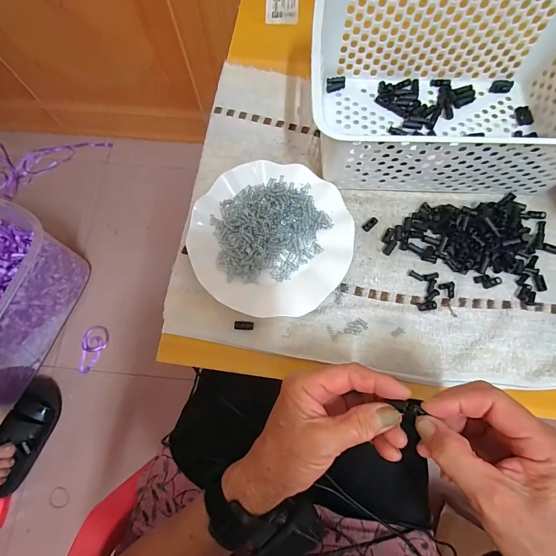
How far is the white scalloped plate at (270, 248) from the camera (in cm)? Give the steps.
Edge pixels: (185, 239), (354, 239)
Physical span ≈ 19.6 cm
Span in pixels = 354 − 185 = 169 px
Focal length ≈ 330 px
Depth = focal length × physical span / span in pixels = 330 × 19.6 / 169 = 38.3 cm
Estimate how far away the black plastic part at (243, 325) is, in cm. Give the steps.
Edge pixels: (233, 325), (253, 326)
Physical span ≈ 2.2 cm
Span in pixels = √((253 − 233)² + (326 − 325)²) = 20 px
Depth = focal length × physical span / span in pixels = 330 × 2.2 / 20 = 36.3 cm
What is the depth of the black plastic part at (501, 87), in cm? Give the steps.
Edge pixels: (489, 87), (512, 87)
Physical span ≈ 3.1 cm
Span in pixels = 512 − 489 = 23 px
Depth = focal length × physical span / span in pixels = 330 × 3.1 / 23 = 44.5 cm
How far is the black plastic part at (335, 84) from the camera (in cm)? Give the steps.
Edge pixels: (326, 85), (345, 85)
Physical span ≈ 2.6 cm
Span in pixels = 345 − 326 = 19 px
Depth = focal length × physical span / span in pixels = 330 × 2.6 / 19 = 45.2 cm
